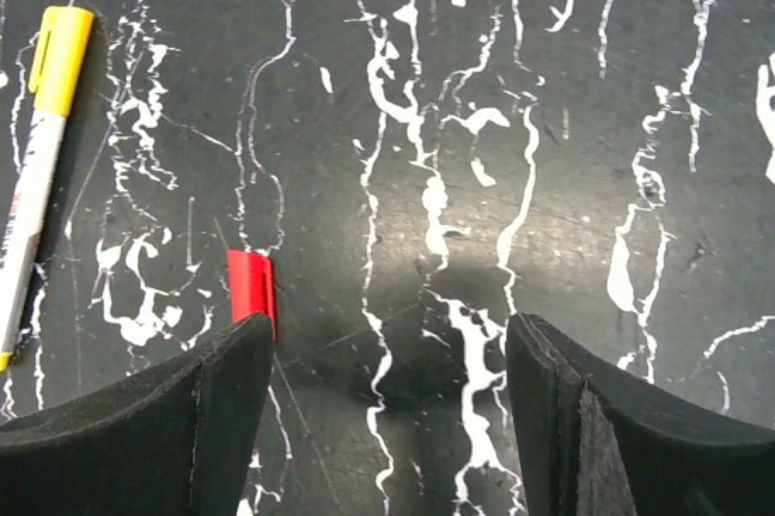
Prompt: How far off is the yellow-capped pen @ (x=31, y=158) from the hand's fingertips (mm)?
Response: About 155 mm.

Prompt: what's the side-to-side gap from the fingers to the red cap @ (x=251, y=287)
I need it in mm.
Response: Best guess: 51 mm to the left.

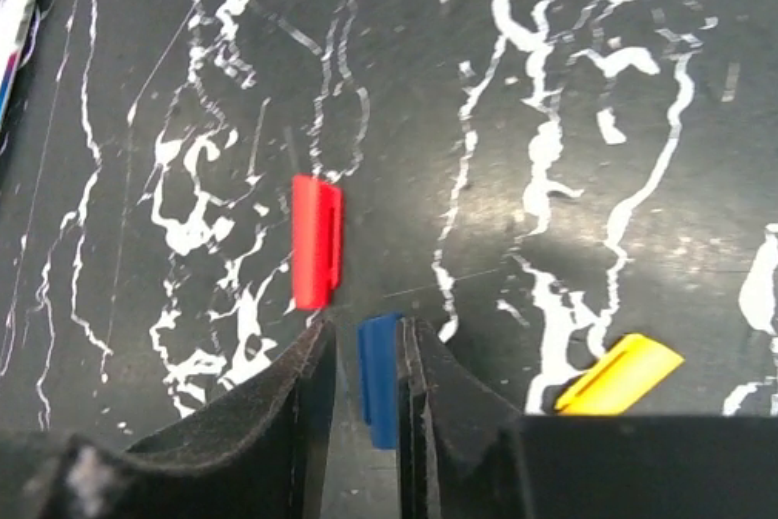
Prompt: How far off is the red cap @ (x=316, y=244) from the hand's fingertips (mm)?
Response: About 48 mm.

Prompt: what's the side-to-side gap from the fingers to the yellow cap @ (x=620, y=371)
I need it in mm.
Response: Best guess: 72 mm to the right.

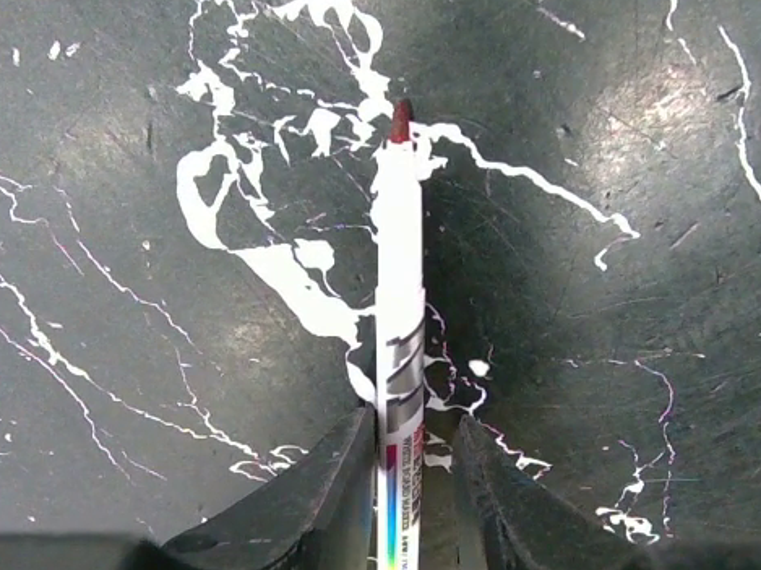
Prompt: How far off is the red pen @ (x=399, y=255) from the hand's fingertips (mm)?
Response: About 44 mm.

